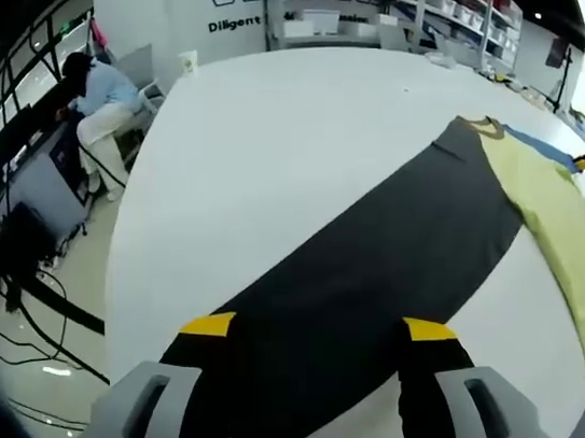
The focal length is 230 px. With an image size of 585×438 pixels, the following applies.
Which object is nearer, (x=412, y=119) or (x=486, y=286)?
(x=486, y=286)

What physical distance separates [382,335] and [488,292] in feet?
0.305

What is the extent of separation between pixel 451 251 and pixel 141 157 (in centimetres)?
36.7

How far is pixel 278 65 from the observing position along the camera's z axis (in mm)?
513

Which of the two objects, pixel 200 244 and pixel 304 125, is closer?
pixel 200 244

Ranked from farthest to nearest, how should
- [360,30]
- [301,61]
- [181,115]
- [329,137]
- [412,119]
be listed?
[360,30] → [301,61] → [181,115] → [412,119] → [329,137]

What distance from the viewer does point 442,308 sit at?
116mm

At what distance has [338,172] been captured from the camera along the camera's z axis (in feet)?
0.667

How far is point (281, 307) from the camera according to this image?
0.130m

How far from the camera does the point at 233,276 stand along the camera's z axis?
14.5 cm

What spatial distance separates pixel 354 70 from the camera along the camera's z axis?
1.484 ft

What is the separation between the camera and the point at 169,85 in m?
1.753

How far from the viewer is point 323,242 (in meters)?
0.157

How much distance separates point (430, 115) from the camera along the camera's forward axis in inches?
11.35

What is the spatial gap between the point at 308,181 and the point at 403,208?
8.4 centimetres

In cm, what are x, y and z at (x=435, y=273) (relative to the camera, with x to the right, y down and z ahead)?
(9.8, 3.8, 13.2)

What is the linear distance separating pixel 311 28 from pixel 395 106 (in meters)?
1.843

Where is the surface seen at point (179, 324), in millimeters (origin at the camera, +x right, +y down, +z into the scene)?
(-75, 68, 124)

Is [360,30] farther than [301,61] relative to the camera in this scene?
Yes

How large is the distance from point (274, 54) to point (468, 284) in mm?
837

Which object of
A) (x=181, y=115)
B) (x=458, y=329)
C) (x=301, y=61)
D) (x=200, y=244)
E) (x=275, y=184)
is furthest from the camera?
(x=301, y=61)

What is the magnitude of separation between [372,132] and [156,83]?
1808 millimetres

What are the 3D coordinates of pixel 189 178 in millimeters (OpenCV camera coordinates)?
(-107, -42, 216)
